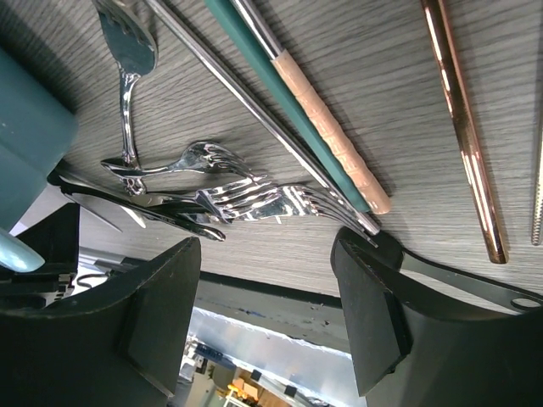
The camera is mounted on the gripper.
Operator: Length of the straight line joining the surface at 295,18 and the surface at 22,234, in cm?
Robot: 33.8 cm
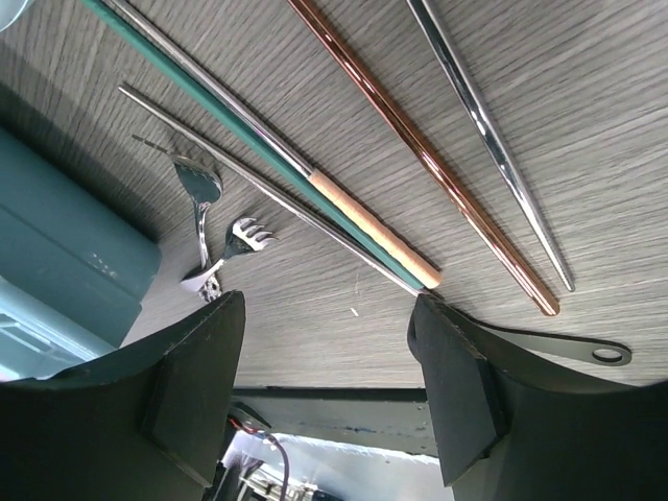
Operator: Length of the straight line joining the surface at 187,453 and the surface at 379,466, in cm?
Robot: 50.3 cm
